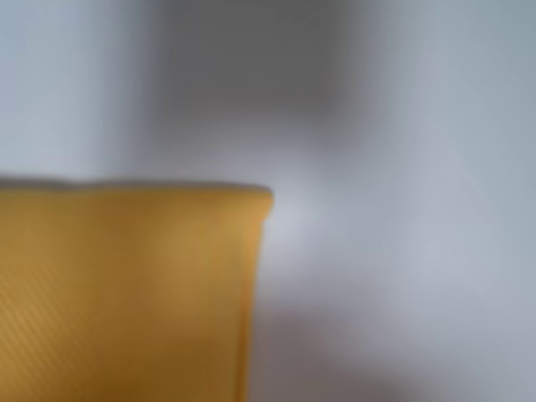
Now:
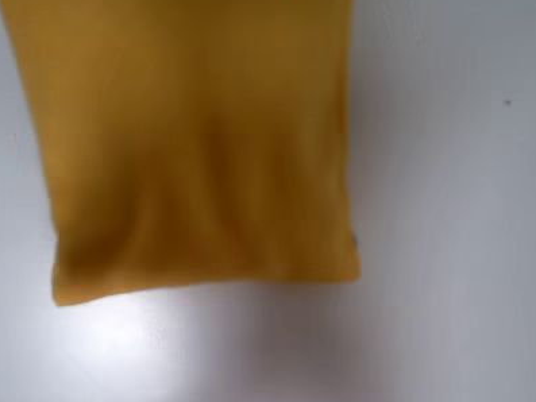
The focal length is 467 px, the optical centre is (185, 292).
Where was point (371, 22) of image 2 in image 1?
[336, 361]
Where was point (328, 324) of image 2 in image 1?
out of view
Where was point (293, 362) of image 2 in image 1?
out of view
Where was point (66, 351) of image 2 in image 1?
out of view
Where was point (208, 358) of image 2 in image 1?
out of view
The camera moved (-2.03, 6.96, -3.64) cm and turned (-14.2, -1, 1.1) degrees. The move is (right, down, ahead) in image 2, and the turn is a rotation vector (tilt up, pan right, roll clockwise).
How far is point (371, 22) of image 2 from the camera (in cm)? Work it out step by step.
In image 1: (336, 361)
Lens distortion: small
With the camera's turn undone = (336, 361) rotated by (14.2, 1, -1.1) degrees = (345, 242)
Parallax in y = 242 - 22 = 220 px
Pixels from centre = 242 - 292 = -50 px
Depth = (focal length * move down - pixels from centre * move ahead) / parallax = (467 * 6.96 - (-50) * (-3.64)) / 220 = (3250.32 - 182) / 220 = 3068.32 / 220 = 13.9 cm
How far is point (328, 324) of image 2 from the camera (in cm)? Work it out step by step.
In image 1: out of view, so can't triangulate
Depth: about 17.6 cm
